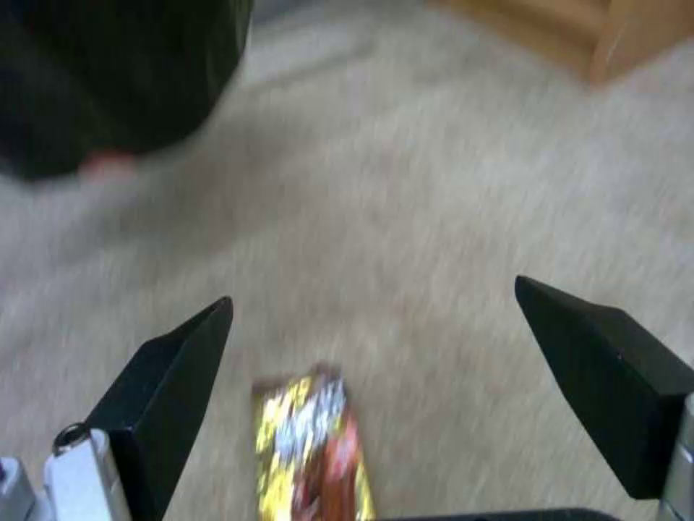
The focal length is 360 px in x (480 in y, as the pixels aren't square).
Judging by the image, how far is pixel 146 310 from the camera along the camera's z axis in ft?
1.03

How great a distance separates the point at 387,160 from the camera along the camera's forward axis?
1.352 feet

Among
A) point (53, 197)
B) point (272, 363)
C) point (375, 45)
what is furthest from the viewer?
point (375, 45)

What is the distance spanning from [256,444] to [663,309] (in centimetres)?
32.8

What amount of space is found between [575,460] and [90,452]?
265 millimetres

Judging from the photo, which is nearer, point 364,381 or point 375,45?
point 364,381

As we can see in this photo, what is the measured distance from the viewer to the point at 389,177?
396 millimetres

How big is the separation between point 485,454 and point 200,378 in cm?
20.1

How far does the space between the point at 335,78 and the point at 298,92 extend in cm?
5.8

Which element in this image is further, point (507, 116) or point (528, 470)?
point (507, 116)

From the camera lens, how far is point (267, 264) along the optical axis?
0.34m

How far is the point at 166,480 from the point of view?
0.273 ft

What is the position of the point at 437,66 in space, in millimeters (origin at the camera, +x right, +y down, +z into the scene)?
(136, -211, 528)

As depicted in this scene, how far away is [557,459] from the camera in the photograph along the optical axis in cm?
23.0

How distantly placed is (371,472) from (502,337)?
13.1 centimetres

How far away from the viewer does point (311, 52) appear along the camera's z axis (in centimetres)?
57.7

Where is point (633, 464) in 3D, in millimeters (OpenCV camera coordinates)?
(63, 34, 78)

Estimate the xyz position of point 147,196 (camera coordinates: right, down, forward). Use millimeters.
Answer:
(-225, -51, 403)

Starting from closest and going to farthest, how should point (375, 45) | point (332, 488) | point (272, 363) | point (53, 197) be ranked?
point (332, 488) → point (272, 363) → point (53, 197) → point (375, 45)

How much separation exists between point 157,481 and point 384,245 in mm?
276

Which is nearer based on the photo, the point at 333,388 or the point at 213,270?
the point at 333,388

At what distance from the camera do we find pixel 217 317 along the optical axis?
0.12 metres

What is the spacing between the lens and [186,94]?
0.681 ft
